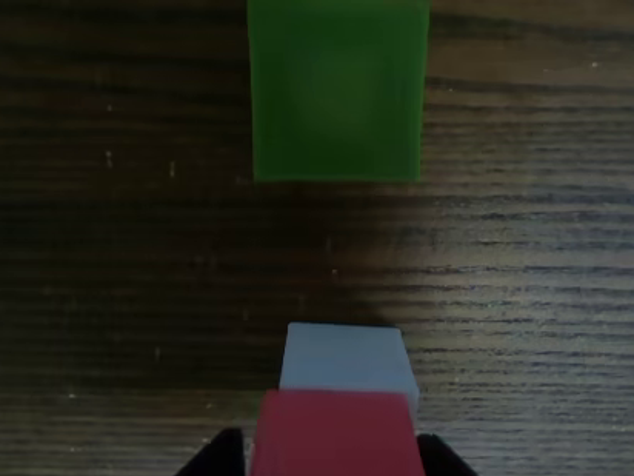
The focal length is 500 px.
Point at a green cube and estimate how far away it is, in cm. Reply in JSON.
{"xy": [339, 48], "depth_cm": 7.0}
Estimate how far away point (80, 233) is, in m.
0.108
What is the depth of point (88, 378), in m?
0.119
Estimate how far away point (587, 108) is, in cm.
10.0
